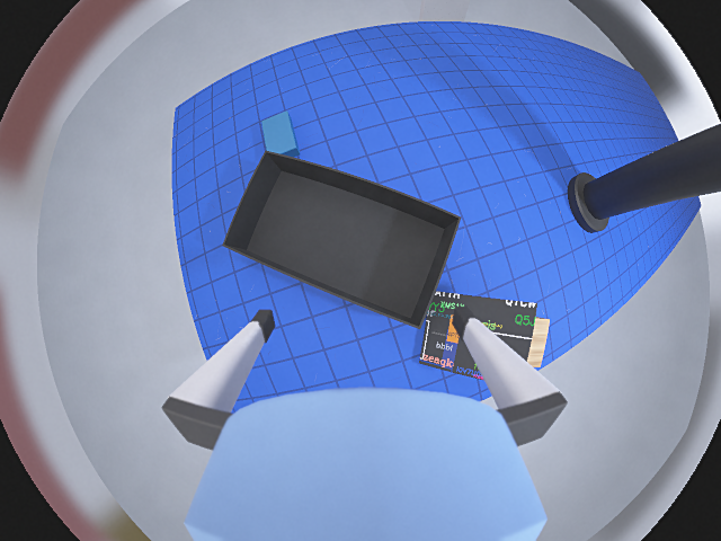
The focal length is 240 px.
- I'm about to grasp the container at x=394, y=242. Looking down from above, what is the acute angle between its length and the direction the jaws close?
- 23 deg
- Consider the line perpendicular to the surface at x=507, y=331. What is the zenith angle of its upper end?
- 37 deg
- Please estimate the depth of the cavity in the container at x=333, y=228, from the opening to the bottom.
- 5cm
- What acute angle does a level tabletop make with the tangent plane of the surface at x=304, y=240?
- 0 deg
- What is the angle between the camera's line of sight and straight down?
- 4 deg
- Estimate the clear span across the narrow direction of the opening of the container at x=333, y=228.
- 10cm
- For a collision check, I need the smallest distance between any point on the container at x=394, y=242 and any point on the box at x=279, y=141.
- 1cm
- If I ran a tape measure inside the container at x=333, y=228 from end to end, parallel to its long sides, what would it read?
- 20cm
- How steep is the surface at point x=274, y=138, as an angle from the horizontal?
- 0 deg
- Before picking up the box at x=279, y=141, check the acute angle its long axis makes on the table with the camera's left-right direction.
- 73 deg
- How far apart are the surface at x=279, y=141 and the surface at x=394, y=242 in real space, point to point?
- 18cm
